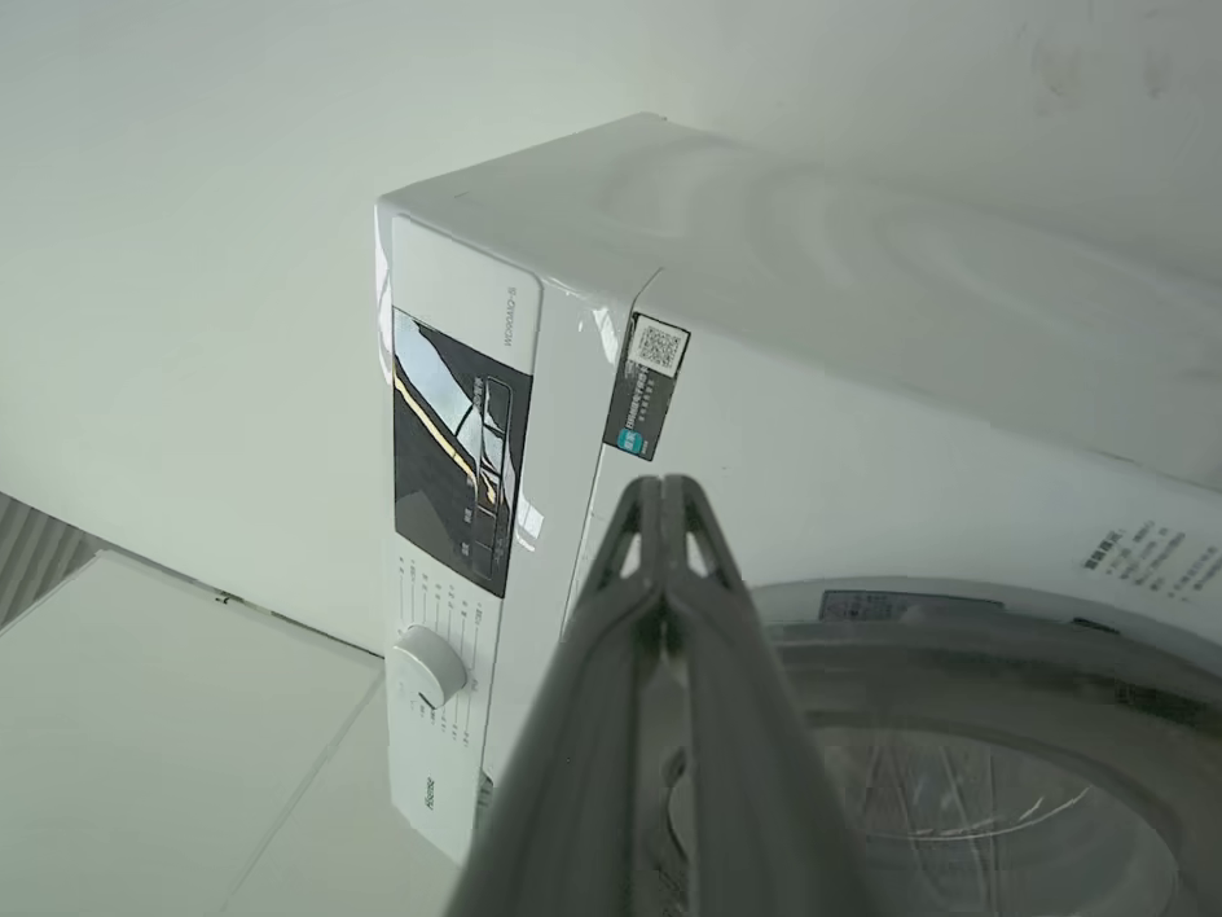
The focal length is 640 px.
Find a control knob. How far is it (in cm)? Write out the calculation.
Pixel: (429, 667)
Edge pixels: (402, 635), (454, 696)
Size in the image = √((454 − 402)² + (696 − 635)²) = 80 px
Physical size ≈ 5.5 cm
Distance = focal length × physical size / size in the image = 640 × 5.5 / 80 = 44.0 cm
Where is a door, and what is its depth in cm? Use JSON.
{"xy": [996, 804], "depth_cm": 43.1}
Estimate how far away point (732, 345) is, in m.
0.263
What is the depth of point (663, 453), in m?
0.295
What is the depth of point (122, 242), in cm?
108.2
